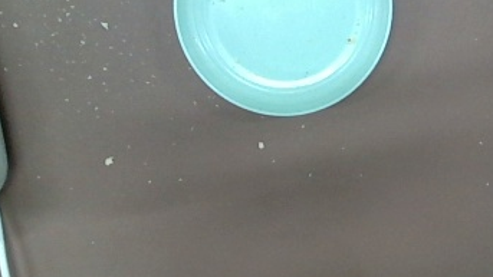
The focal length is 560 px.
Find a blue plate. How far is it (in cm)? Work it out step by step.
Pixel: (282, 6)
Endpoints: (174, 6), (391, 6)
Size in pixels = 391 - 174 = 217 px
Real size ≈ 19.8 cm
Depth = focal length × real size / size in pixels = 560 × 19.8 / 217 = 51.1 cm
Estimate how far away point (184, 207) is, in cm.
56.2
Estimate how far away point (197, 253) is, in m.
0.572
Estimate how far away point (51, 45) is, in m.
0.522
